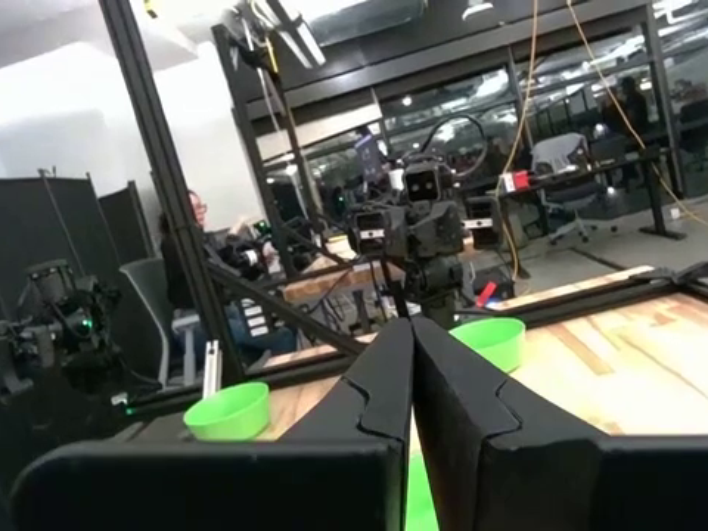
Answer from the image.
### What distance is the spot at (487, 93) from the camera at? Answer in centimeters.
360.6

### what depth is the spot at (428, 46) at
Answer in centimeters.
357.8

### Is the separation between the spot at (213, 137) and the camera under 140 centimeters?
Nope

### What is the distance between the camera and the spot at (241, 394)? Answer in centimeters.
69.0

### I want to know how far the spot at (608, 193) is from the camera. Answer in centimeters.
364.8

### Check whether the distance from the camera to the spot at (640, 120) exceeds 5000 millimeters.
Nope

